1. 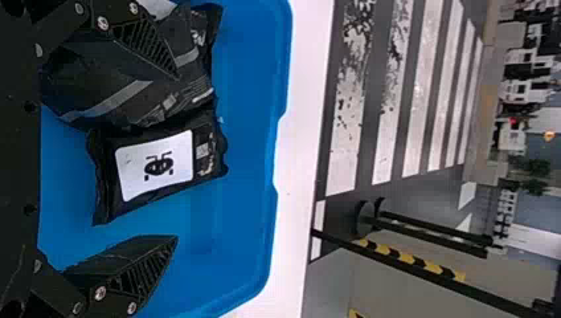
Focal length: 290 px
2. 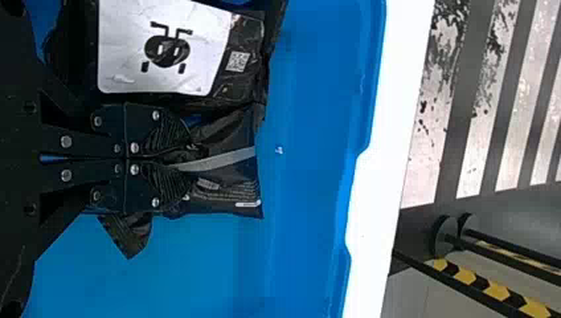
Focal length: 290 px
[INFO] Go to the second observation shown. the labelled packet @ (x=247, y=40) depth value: 0.18 m
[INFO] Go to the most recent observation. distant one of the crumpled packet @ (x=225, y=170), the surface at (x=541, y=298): the surface at (x=541, y=298)
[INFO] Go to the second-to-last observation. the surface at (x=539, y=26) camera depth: 6.65 m
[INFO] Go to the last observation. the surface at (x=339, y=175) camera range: 0.22 m
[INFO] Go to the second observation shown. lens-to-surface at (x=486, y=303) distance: 1.22 m
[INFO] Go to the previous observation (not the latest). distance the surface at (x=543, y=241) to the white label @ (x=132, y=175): 12.81 m
